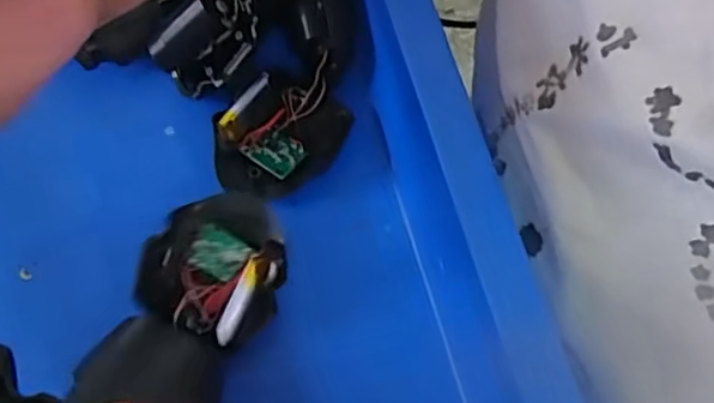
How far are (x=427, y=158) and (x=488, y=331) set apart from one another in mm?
80

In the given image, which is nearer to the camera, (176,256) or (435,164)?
(176,256)

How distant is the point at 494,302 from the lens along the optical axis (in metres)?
0.31

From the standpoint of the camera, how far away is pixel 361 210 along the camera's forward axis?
0.31 metres

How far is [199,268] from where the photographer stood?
0.28 metres

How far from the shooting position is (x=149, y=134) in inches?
12.45

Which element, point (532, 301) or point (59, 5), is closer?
point (59, 5)

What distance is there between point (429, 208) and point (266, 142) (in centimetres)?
7.8

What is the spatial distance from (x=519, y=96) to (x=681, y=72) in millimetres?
57

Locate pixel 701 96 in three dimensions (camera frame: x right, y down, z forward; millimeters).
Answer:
(89, -27, 184)

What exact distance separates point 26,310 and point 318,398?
126 millimetres

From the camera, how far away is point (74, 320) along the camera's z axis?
0.30 metres

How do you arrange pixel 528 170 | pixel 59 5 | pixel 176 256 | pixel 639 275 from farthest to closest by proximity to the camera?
pixel 176 256
pixel 528 170
pixel 639 275
pixel 59 5

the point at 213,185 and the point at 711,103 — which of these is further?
the point at 213,185

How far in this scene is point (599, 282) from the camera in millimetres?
223

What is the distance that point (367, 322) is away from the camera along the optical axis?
0.29 metres

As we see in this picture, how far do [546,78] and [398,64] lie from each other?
0.10 meters

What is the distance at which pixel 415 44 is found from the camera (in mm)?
317

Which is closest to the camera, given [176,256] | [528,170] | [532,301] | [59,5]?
[59,5]

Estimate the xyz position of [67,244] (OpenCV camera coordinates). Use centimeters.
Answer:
(-12.4, 1.8, 30.5)

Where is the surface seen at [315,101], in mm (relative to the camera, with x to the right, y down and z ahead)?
(-18, -43, 308)

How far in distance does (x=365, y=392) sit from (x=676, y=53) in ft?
0.56

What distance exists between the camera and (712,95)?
7.16 inches
